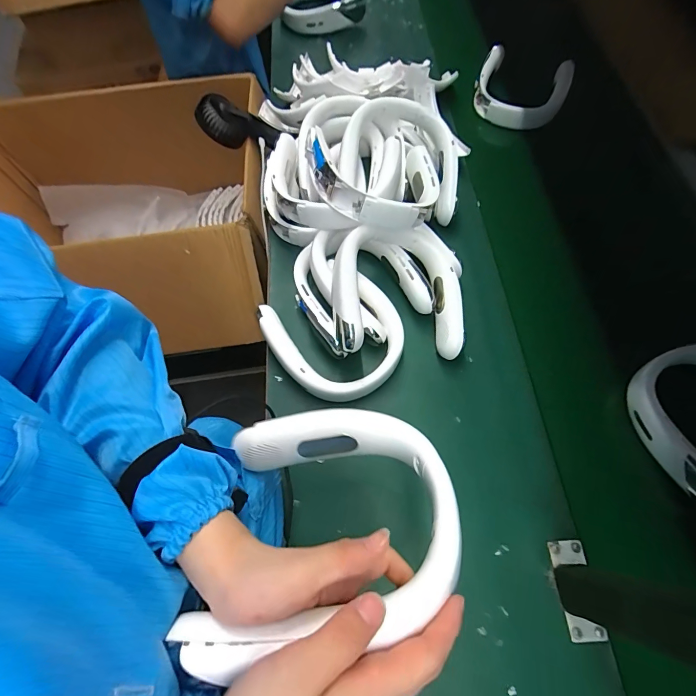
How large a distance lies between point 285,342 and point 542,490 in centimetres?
40.0

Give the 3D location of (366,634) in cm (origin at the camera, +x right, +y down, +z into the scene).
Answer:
(0.9, 14.7, 19.0)

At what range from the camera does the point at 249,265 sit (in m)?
0.629

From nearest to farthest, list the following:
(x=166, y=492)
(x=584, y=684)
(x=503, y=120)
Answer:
(x=166, y=492), (x=584, y=684), (x=503, y=120)

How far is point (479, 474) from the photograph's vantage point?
1.623 ft

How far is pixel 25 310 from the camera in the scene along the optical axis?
8.82 inches

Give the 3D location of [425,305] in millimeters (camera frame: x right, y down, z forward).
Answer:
(119, -65, 566)

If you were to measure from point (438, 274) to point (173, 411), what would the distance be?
42.8cm

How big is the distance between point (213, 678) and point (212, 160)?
1.065 m

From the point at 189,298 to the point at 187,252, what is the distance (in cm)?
7.8

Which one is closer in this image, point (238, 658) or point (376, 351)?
point (238, 658)

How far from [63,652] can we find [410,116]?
0.764 m

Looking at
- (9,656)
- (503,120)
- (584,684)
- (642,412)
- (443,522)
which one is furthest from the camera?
(503,120)

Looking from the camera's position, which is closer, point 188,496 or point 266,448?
point 188,496

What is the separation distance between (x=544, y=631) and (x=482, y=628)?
6.8 centimetres

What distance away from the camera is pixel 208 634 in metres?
0.209

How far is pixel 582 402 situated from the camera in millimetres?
666

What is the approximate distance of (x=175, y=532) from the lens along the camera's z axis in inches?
8.67

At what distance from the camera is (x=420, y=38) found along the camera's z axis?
95.1 centimetres

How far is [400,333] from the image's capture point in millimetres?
544

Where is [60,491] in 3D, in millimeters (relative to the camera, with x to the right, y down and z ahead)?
(-146, 73, 189)

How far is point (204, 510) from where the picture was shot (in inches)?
8.94
